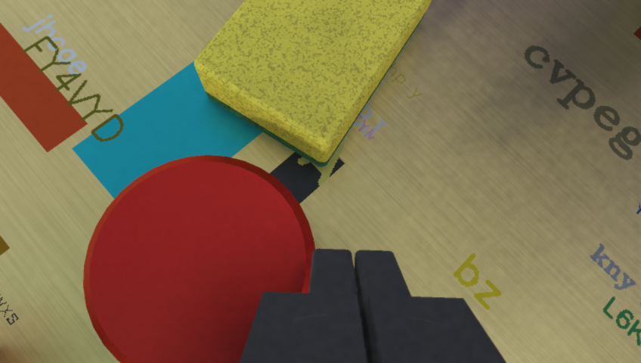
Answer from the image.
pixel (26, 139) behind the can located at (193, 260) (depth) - 4.3 cm
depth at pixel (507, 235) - 19.1 cm
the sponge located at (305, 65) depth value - 17.2 cm
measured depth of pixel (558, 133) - 20.8 cm
